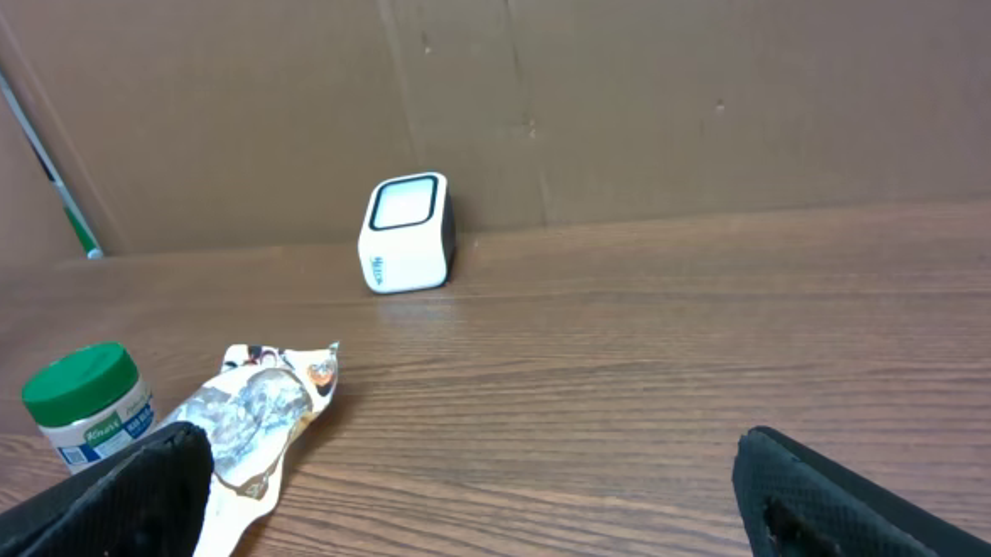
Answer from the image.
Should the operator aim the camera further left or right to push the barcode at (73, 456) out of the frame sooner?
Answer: Right
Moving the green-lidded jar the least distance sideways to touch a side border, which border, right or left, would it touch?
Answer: Left
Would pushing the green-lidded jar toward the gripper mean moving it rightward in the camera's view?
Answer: Yes
